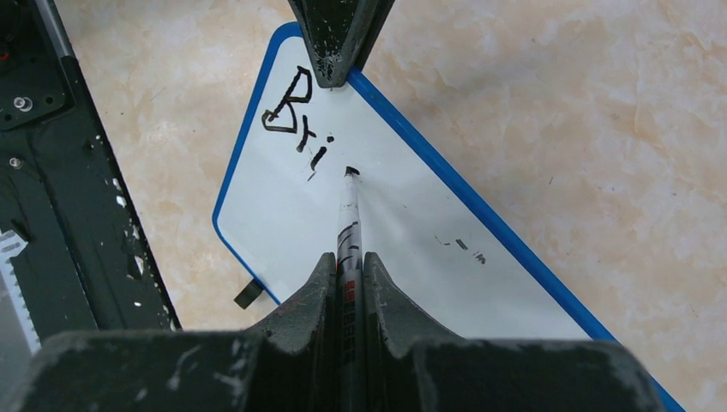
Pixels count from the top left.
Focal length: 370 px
Q: Using depth, how far is point (475, 62) from point (94, 338)? (Unit: inches)
A: Roughly 14 in in a straight line.
Q: How much farther from the camera is point (250, 177) than point (353, 185)? (Unit: inches)
A: 2 in behind.
Q: how far point (17, 160) from point (110, 269)
(Unit: inches)
A: Straight line: 5 in.
Q: What's the camera's distance to point (110, 269)? (Unit: inches)
A: 13 in.
